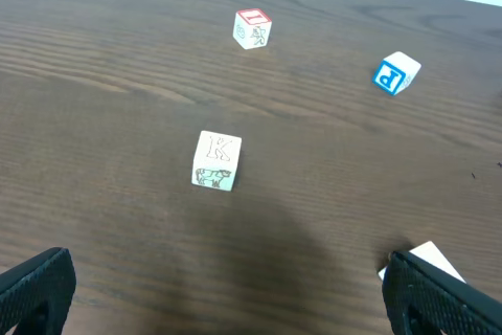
Prompt: Measure the sideways offset of the white block at (429, 247) from the jaws. Roughly is fine.
Response: It comes to 13 cm right.

Prompt: How far past the fingertips, in the pointing direction, is the white block at (429, 247)? Roughly is fine.
Response: Still 9 cm.

Prompt: In gripper-forward terms, how far away is the cube at (252, 25) from the tips? Roughly is fine.
Response: 31 cm or so.

Prompt: Which horizontal and vertical shift centers the end effector on the cube at (252, 25)? Roughly is fine.
Response: 3 cm right and 3 cm up in the gripper frame.

